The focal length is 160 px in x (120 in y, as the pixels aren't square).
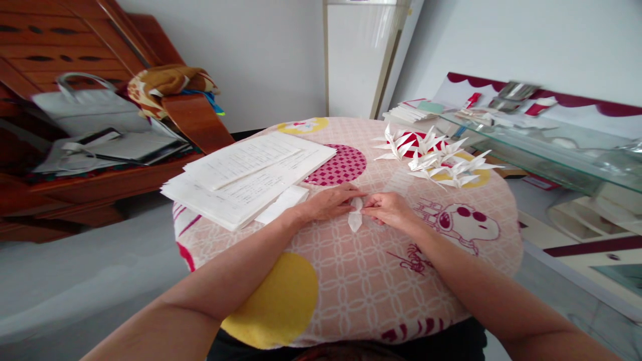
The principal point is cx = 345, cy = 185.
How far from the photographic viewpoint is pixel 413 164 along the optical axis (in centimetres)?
45.4

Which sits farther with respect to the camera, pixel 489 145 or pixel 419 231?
pixel 489 145

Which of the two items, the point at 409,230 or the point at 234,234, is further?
the point at 234,234

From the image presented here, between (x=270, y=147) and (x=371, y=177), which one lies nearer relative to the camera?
(x=371, y=177)

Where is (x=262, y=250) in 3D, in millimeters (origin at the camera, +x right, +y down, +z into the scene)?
(-120, 125, 229)

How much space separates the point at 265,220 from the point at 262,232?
0.09 meters

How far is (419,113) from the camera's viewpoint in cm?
84.6

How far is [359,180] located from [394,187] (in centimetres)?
9.3

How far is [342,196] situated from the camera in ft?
0.99

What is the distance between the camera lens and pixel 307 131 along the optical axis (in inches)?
23.48

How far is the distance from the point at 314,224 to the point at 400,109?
0.97 meters

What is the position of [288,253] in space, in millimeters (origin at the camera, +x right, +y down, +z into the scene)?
(-99, 158, 275)

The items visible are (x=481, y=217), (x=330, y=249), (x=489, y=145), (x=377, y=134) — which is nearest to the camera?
(x=330, y=249)

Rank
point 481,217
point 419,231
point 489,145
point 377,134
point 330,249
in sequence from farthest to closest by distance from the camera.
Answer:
point 489,145
point 377,134
point 481,217
point 330,249
point 419,231

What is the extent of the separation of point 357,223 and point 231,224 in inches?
9.57

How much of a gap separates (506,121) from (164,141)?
153.2cm

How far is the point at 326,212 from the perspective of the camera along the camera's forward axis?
0.28 meters

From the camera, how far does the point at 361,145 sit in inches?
21.42

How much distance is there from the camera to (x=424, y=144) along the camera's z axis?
0.49 meters

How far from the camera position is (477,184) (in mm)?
431

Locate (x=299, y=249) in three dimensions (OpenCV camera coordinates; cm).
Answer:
(-8.0, 15.2, 28.1)

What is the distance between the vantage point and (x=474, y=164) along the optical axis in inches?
17.21

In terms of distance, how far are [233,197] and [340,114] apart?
1.44 metres
